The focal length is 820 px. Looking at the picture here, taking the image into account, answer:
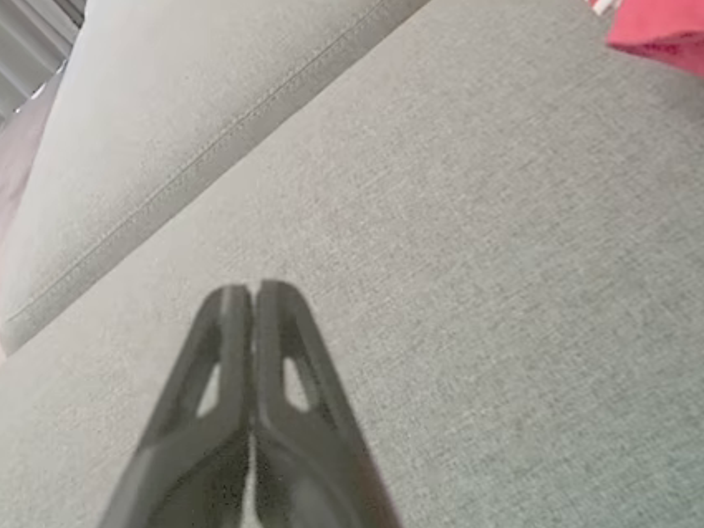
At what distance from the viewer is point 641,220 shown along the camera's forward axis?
0.812 feet

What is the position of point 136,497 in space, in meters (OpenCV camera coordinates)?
(-0.019, 0.021, 0.072)

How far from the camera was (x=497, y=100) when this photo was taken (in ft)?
1.091

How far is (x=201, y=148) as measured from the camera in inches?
26.73

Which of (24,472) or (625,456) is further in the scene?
(24,472)

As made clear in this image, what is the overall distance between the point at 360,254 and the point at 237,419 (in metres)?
0.241

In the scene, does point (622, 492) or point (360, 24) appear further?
point (360, 24)

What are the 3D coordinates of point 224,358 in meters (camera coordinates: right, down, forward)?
(-0.014, 0.010, 0.089)

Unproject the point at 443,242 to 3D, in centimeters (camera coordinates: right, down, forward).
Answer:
(3.1, -0.8, 29.5)

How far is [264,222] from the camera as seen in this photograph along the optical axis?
0.394 metres

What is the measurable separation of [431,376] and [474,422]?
2.5 centimetres

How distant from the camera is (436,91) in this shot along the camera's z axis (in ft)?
1.217

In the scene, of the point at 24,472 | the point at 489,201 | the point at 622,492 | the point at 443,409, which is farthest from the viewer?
the point at 24,472

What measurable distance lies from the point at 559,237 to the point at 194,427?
20.0 centimetres

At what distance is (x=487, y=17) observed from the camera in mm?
393

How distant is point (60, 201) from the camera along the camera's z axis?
771 millimetres

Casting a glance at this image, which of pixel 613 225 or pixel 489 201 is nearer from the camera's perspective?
pixel 613 225

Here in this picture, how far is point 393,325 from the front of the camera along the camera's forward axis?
0.926 feet

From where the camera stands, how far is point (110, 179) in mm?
726

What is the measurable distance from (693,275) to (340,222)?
15.2 centimetres

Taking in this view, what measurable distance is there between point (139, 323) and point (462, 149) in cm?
19.2

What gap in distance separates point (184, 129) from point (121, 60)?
32.7 cm

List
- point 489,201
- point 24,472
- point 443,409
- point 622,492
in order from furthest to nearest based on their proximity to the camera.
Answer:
1. point 24,472
2. point 489,201
3. point 443,409
4. point 622,492
